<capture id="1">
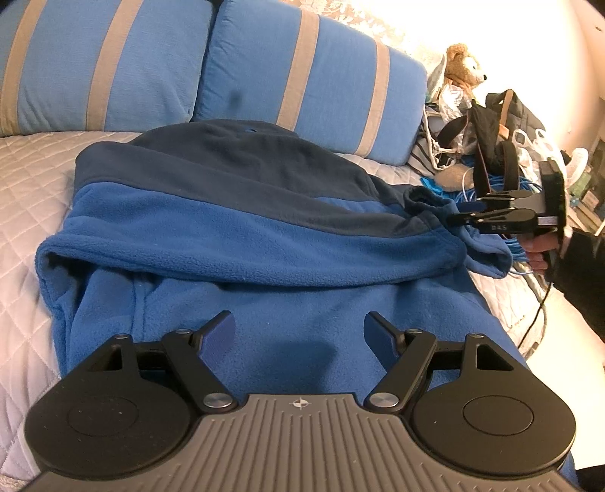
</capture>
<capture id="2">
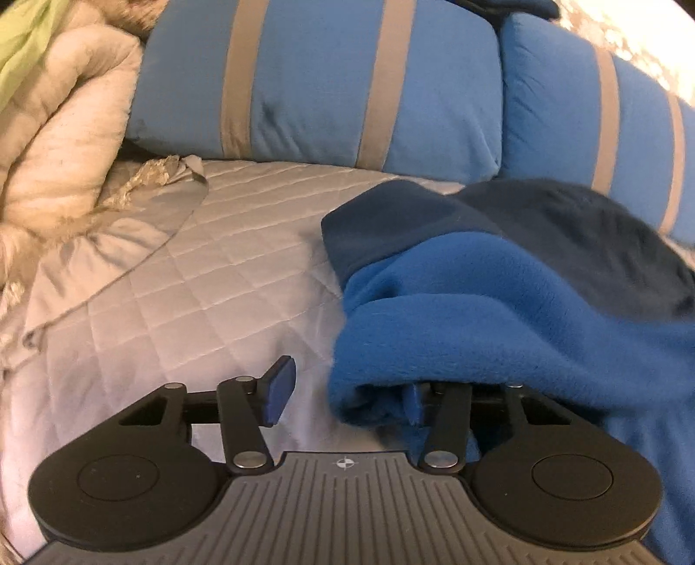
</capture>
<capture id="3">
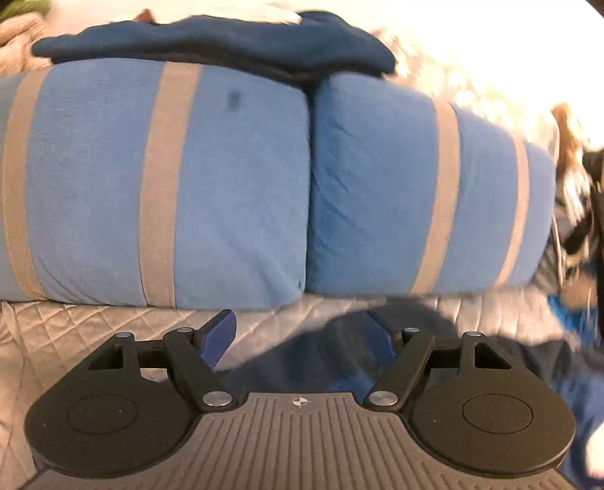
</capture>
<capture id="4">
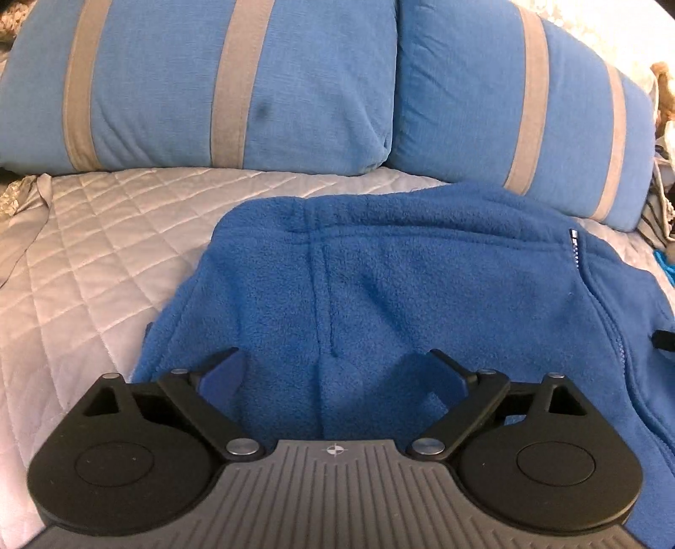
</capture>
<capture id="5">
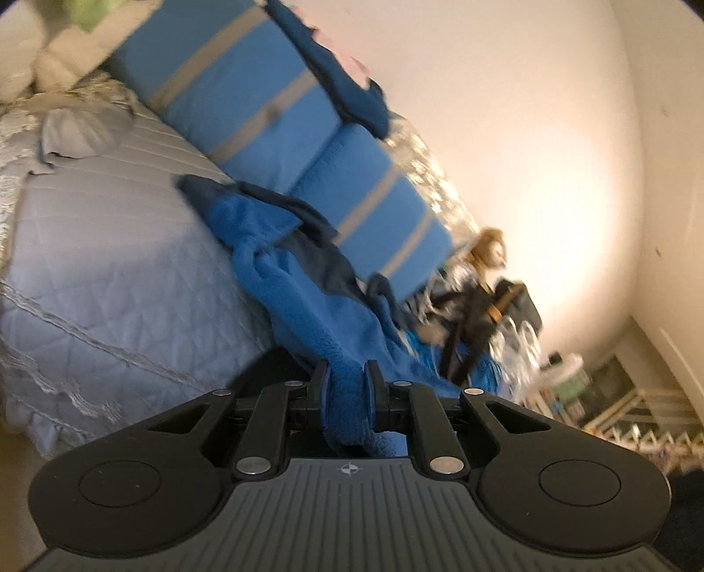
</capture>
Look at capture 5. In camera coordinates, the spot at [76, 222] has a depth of 0.245 meters.
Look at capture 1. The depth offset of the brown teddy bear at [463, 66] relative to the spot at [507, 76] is -0.193 meters.
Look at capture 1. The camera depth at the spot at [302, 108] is 0.518 meters.
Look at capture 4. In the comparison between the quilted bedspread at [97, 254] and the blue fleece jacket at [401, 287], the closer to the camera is the blue fleece jacket.
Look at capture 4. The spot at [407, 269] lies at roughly 0.146 meters from the camera.
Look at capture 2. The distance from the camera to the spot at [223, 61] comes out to 0.325 meters.
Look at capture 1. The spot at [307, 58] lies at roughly 0.469 meters from the camera.
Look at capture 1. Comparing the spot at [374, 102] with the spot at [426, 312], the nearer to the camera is the spot at [426, 312].
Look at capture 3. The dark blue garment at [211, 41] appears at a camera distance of 0.249 meters.
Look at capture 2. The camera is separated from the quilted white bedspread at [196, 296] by 0.227 meters.
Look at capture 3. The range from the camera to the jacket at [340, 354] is 0.264 meters.
